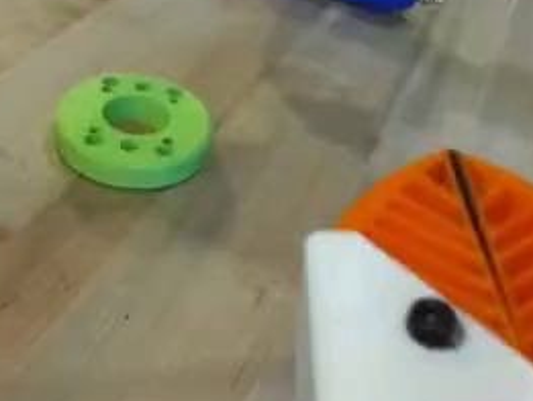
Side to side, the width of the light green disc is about nine centimetres.
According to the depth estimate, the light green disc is forty-four centimetres from the camera.
